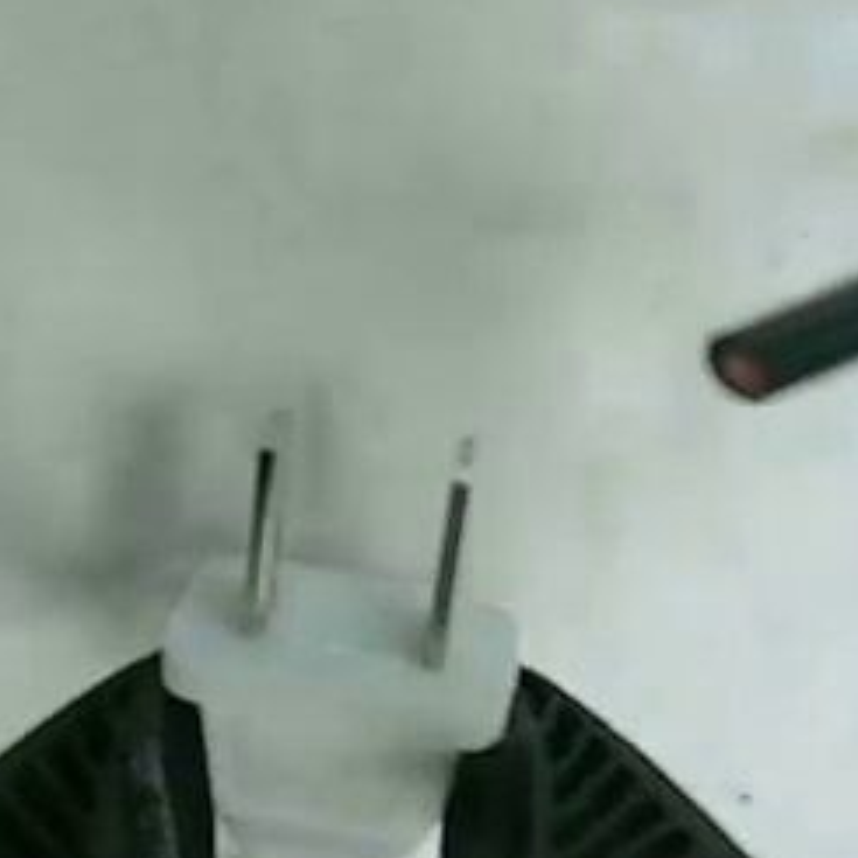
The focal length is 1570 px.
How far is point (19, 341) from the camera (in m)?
0.114
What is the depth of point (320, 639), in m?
0.113
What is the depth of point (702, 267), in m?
0.109
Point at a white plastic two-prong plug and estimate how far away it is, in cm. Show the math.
Pixel: (341, 691)
Edge pixels: (208, 748), (517, 672)
Size in the image = √((517 - 208)² + (748 - 672)²) = 318 px
Physical size ≈ 2.4 cm
Distance = focal length × physical size / size in the image = 1570 × 2.4 / 318 = 11.8 cm
